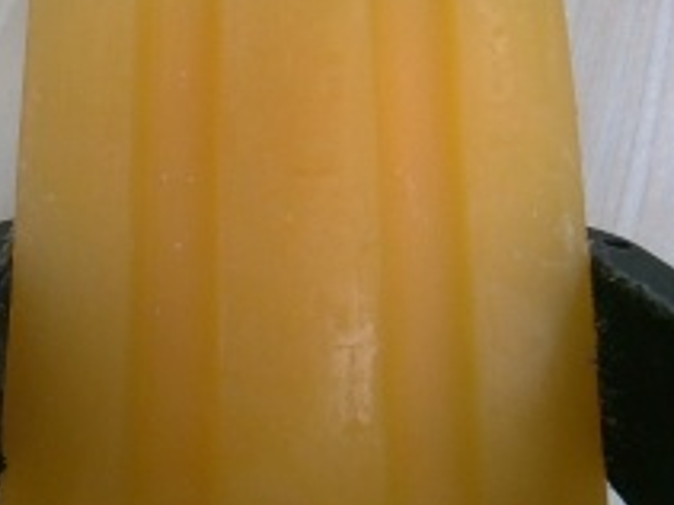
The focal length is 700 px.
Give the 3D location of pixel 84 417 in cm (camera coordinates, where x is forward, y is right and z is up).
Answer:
(7.4, -2.8, -1.8)

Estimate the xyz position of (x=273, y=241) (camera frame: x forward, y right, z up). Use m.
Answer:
(0.077, -0.007, 0.001)

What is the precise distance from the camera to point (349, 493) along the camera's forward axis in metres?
0.08

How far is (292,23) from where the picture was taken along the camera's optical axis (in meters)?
0.08

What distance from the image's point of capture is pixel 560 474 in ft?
0.27

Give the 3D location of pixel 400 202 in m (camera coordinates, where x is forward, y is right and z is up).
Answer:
(0.080, 0.007, 0.006)

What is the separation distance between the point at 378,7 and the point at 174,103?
2.7 cm

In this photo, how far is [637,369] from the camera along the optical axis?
0.265ft

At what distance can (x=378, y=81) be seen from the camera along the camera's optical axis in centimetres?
8.2

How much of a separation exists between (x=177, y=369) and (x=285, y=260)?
17 millimetres

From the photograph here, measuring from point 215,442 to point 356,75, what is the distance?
0.145 ft

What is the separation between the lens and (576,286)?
0.275 feet

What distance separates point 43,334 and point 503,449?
52mm

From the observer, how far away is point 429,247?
80 mm

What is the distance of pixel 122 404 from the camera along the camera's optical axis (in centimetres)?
7.4

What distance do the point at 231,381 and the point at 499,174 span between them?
38mm

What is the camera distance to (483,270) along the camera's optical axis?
0.08 meters
